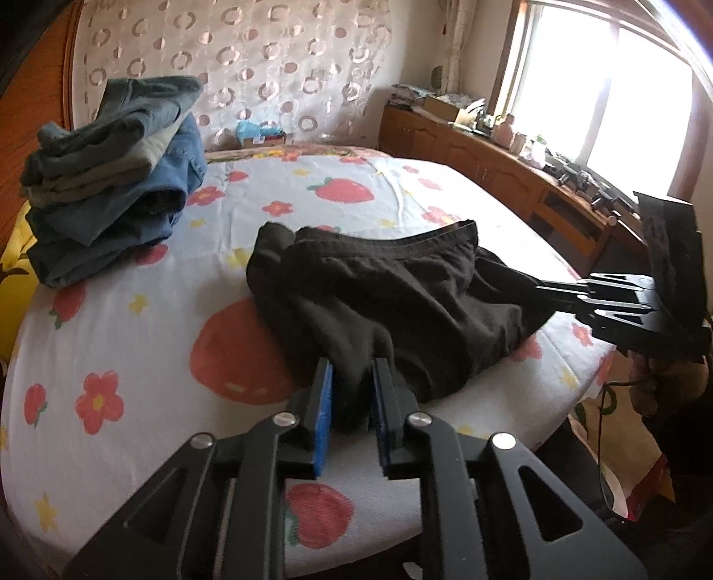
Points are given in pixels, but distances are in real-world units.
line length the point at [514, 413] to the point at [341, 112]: 219.3 centimeters
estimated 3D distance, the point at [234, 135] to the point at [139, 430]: 205.4 centimeters
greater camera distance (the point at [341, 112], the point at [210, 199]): the point at [341, 112]
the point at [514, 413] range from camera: 14.9 centimeters
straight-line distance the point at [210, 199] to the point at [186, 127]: 9.3 centimeters
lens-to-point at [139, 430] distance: 10.1 centimeters
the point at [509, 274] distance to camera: 21.0 centimeters
